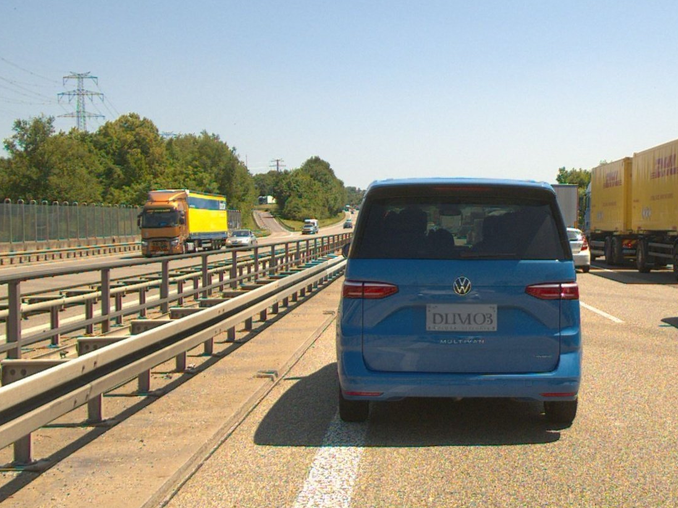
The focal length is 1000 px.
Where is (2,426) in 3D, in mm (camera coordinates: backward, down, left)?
(-4963, 777, 1585)

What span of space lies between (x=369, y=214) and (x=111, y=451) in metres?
2.34

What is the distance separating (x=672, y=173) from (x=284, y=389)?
22193 mm

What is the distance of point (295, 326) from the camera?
1494 cm

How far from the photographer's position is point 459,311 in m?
7.22

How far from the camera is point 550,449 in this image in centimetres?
692

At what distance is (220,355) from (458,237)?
4604 millimetres

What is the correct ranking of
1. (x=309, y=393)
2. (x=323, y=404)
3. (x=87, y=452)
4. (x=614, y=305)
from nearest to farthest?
(x=87, y=452)
(x=323, y=404)
(x=309, y=393)
(x=614, y=305)

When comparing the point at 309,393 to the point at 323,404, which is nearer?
the point at 323,404

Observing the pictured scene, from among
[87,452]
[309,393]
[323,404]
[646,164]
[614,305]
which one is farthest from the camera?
[646,164]

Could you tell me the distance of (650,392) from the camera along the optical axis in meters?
9.38

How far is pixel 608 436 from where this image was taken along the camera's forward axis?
288 inches

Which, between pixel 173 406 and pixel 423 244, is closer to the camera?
pixel 423 244

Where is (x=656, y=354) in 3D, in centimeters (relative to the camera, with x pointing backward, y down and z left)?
(-1187, 118, -386)

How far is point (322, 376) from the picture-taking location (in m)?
10.6

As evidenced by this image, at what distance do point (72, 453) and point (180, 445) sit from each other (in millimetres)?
674

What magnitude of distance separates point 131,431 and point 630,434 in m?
3.63

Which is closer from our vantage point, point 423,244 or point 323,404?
point 423,244

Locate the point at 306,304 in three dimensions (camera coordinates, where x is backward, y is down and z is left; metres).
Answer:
(-18.98, 0.90, 0.60)

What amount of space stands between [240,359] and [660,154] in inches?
893

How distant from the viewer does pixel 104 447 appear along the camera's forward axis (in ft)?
22.2

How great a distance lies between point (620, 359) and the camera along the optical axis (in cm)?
1154

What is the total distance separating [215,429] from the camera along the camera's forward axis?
7378 mm
